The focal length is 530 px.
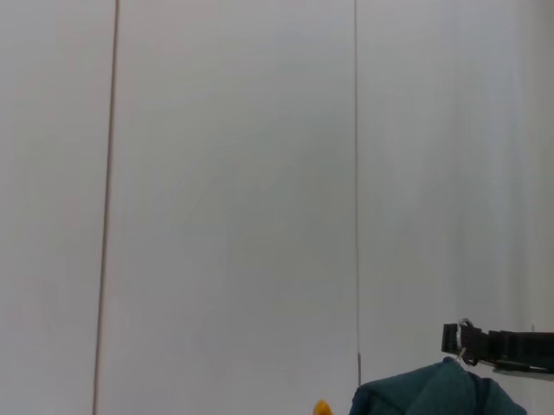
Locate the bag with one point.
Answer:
(437, 393)

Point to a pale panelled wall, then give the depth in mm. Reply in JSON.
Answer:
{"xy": [235, 173], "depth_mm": 545}

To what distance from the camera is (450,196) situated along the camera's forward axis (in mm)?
921

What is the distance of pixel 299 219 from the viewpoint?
61.5cm

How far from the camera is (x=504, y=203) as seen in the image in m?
1.113

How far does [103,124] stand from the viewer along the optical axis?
0.439 metres

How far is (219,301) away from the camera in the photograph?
0.517 metres

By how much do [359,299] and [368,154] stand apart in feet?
0.663

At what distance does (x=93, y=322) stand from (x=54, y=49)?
0.216 meters

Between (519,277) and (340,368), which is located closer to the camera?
(340,368)

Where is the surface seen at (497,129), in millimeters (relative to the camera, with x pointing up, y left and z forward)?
(170, -474, 1117)

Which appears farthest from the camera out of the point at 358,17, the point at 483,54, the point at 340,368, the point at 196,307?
the point at 483,54

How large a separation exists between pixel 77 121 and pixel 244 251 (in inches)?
8.29

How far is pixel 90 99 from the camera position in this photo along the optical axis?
0.433 metres

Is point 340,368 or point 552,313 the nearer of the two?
point 340,368

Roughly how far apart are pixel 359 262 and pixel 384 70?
297mm

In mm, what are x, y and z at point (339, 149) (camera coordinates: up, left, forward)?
(79, -89, 687)

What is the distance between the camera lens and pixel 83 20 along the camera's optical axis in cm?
43.5

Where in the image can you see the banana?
(320, 408)

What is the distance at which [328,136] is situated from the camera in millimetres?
672
